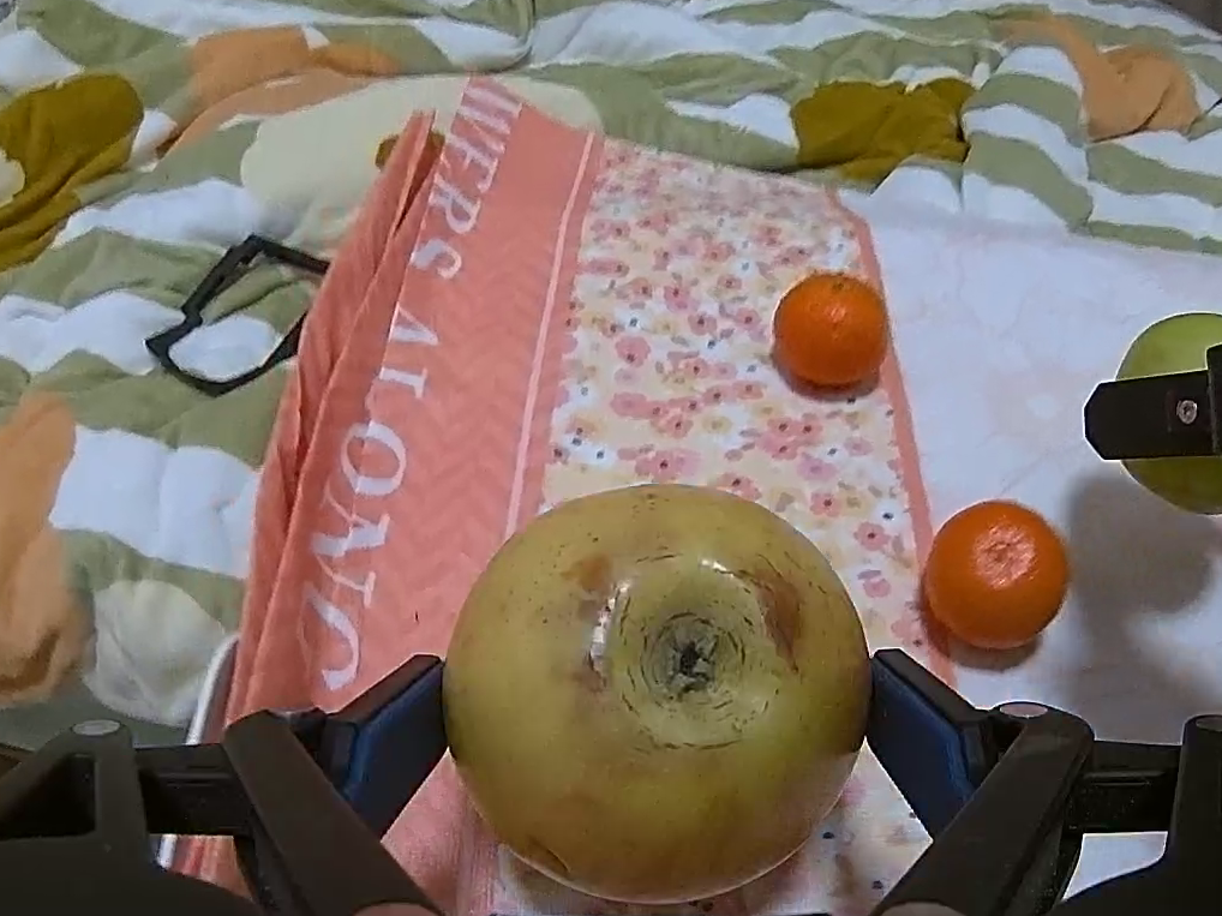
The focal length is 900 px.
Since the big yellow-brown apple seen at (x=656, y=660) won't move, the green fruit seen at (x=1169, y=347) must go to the left in the image to meet it.
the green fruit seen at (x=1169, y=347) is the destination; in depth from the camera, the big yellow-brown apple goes farther
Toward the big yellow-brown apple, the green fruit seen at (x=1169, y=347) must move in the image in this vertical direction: down.
